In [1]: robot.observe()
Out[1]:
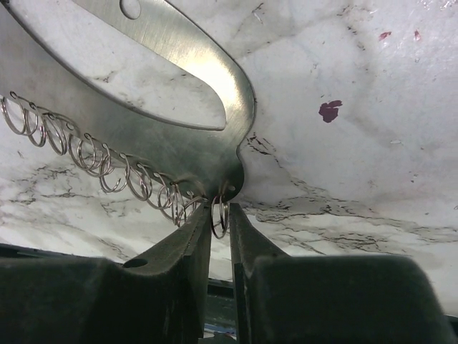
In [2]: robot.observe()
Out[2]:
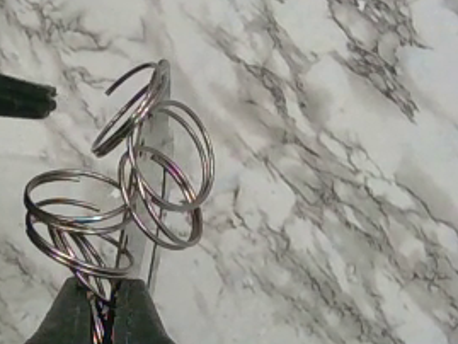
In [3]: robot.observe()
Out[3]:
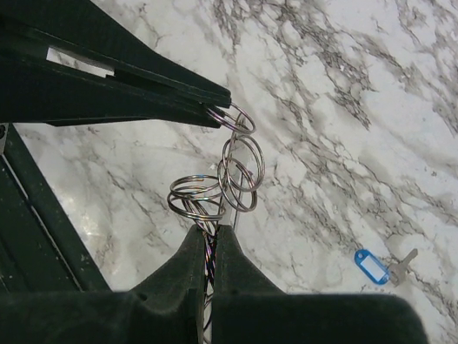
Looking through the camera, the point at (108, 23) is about 4in away.
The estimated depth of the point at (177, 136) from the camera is 17in.
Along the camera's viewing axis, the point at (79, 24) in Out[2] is 18in out.
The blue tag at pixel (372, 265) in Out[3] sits 16in from the camera.
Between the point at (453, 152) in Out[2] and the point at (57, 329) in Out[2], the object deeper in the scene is the point at (453, 152) in Out[2].
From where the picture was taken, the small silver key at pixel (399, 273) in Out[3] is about 16in away.
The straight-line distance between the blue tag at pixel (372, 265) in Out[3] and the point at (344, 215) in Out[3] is 3in.
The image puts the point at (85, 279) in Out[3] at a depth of 15in.
